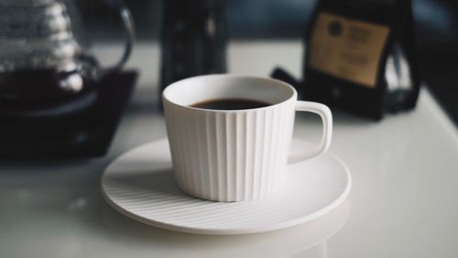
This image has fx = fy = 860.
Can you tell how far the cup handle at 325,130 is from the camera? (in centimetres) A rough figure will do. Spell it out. fifty-seven centimetres
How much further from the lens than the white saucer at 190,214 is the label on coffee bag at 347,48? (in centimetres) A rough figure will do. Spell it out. eighteen centimetres
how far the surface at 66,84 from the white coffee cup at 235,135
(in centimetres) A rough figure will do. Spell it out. nineteen centimetres
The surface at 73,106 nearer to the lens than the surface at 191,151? nope
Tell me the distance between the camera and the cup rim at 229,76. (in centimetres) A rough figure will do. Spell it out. sixty centimetres
